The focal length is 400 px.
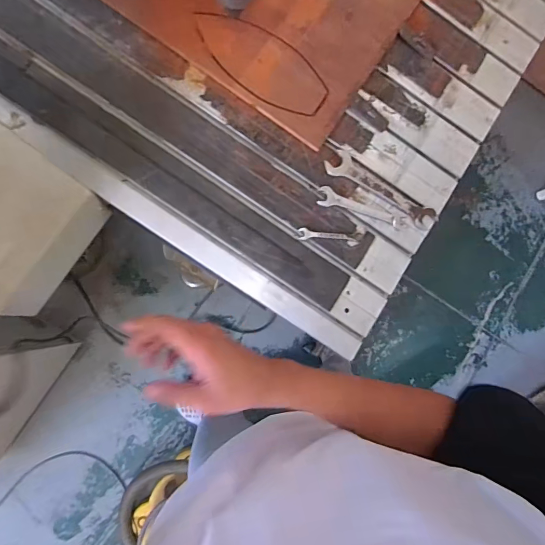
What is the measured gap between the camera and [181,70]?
2.635 ft

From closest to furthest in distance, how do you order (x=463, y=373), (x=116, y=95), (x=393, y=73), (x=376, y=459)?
(x=376, y=459)
(x=116, y=95)
(x=393, y=73)
(x=463, y=373)

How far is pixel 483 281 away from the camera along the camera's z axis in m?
1.656

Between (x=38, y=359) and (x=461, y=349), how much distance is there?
61.60 inches

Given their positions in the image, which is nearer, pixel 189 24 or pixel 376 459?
pixel 376 459

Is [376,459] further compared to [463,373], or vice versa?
[463,373]

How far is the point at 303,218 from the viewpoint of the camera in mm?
798

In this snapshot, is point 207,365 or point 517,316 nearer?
point 207,365

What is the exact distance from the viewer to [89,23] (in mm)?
787

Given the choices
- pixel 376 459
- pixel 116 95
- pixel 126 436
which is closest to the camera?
pixel 376 459

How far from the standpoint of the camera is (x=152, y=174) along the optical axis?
76.6 cm

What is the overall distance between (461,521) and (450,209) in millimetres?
1604

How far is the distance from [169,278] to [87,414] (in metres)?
0.551

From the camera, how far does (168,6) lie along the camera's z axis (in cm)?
78.4

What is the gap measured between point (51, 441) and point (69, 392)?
0.170 m

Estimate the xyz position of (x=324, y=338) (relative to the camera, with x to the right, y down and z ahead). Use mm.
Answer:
(101, 130, 780)

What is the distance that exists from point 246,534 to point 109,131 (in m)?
0.715

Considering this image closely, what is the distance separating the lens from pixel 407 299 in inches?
62.38

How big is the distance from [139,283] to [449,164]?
1105mm

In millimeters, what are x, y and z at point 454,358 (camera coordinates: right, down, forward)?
(728, 343, 1586)

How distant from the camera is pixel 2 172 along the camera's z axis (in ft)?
1.999

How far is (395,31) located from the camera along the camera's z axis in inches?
33.42

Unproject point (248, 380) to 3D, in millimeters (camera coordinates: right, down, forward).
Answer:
(-23, 103, 381)
